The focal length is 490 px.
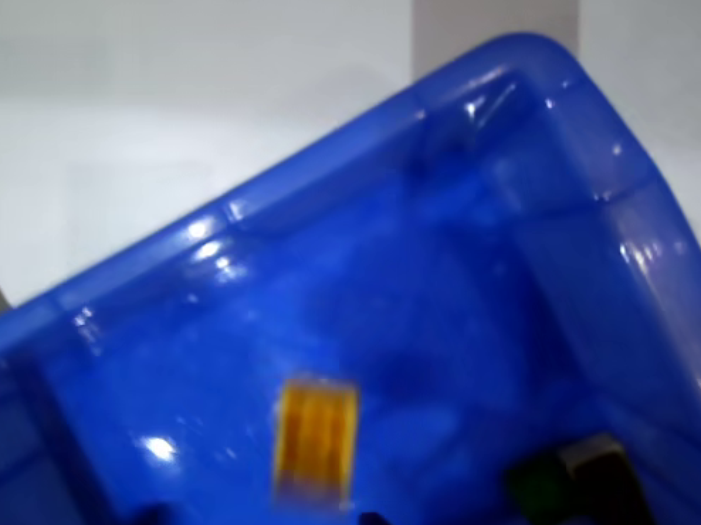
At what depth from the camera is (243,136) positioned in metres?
0.173

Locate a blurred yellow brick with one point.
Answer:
[318,440]

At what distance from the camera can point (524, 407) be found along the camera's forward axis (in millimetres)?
171

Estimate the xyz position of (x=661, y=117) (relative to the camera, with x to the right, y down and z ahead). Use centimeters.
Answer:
(9.9, -4.6, 16.1)

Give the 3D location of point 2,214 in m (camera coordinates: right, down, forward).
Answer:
(-0.132, -0.018, 0.184)

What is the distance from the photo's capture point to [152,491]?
7.34 inches

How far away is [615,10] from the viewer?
0.160m

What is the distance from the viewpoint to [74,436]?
0.187 meters

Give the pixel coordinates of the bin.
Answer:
(623, 281)

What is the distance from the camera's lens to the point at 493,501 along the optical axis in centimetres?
17.5

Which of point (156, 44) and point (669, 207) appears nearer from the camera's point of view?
point (669, 207)

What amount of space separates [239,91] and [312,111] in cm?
2.7

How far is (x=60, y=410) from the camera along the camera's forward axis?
0.611 feet

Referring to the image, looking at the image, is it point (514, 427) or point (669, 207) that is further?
point (514, 427)

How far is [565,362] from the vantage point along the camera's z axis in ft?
0.549

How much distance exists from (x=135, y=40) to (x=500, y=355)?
0.168m

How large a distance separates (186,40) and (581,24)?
5.15 inches

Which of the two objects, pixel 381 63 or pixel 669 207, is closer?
pixel 669 207

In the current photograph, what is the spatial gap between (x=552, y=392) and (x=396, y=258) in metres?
0.070
